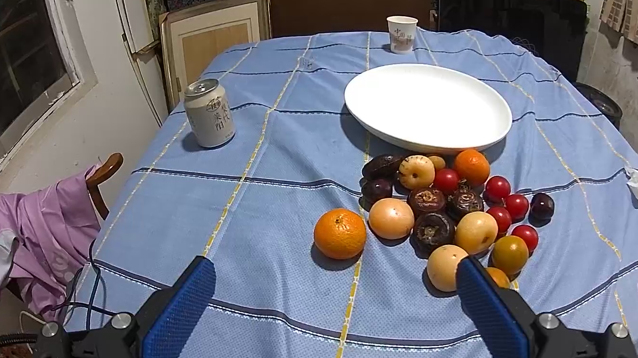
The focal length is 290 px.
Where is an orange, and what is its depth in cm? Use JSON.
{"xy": [340, 230], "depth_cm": 24.8}
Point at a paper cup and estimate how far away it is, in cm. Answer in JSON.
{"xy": [401, 27], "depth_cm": 59.4}
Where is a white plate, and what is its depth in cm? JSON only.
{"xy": [420, 107], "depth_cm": 44.5}
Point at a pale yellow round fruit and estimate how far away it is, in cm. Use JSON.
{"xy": [444, 260], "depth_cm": 22.4}
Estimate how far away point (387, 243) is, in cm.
27.6
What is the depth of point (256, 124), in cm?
44.1
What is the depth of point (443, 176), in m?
0.308
